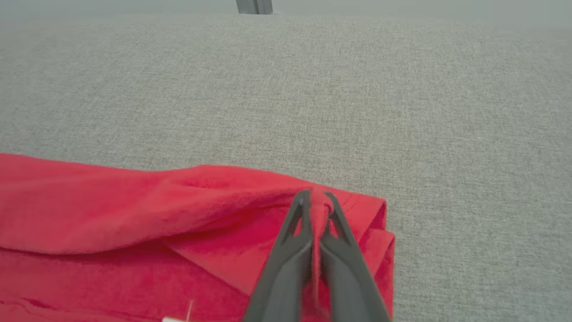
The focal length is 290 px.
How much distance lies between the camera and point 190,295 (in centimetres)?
14.1

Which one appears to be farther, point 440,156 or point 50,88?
point 50,88

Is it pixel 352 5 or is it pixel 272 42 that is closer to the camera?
pixel 272 42

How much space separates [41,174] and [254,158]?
0.135 m

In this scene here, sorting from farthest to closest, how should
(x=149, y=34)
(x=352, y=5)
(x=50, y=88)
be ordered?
1. (x=352, y=5)
2. (x=149, y=34)
3. (x=50, y=88)

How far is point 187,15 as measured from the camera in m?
0.367

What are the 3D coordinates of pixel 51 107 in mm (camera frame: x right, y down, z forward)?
(-198, -45, 254)

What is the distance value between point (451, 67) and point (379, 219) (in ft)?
0.577

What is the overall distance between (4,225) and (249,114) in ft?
0.521

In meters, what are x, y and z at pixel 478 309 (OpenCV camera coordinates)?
(0.092, 0.071, 0.129)

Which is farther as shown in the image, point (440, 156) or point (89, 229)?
point (440, 156)

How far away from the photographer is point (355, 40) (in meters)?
0.287

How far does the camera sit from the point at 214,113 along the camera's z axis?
0.226 meters

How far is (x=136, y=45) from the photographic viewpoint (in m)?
0.313

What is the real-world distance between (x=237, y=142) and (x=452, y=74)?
186mm

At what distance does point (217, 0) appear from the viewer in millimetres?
644

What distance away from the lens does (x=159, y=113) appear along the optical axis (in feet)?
0.763

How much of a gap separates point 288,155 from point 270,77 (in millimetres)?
88

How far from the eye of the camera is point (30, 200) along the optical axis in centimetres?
16.9

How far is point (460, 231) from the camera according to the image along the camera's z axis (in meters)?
0.153

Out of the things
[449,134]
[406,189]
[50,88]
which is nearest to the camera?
[406,189]

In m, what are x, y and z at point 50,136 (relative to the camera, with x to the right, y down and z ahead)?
(-0.181, -0.019, 0.231)

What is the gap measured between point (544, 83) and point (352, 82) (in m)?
0.160
